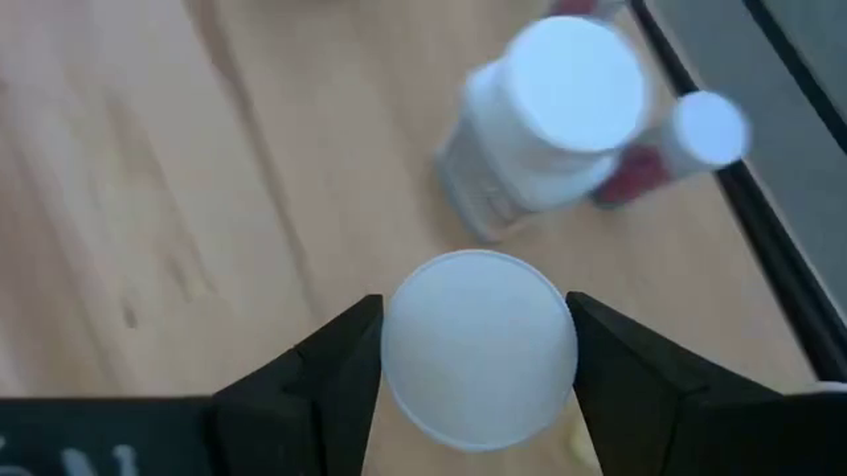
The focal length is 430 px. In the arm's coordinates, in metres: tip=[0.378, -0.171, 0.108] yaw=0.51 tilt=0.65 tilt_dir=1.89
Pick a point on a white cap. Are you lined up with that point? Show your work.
White cap: pixel (478, 328)
Spot straight below the gripper: (471, 314)
Offset right in the image: about -0.002 m
Offset up in the image: about -0.005 m
Image right, in the arm's axes = (cos(yaw), sin(yaw)) = (cos(0.51), sin(0.51)) = (0.873, 0.488)
Image up, in the arm's axes = (-sin(yaw), cos(yaw)) = (-0.488, 0.873)
Move = offset right * image right + offset up * image up = -0.002 * (0.873, 0.488) + (-0.005) * (-0.488, 0.873) = (0.001, -0.005) m
New position = tip + move = (0.378, -0.171) + (0.001, -0.005) = (0.379, -0.176) m
Length of the move = sqrt(0.001^2 + (-0.005)^2) = 0.005 m
Lined up (within 0.02 m)? 0.005 < 0.02, so yes
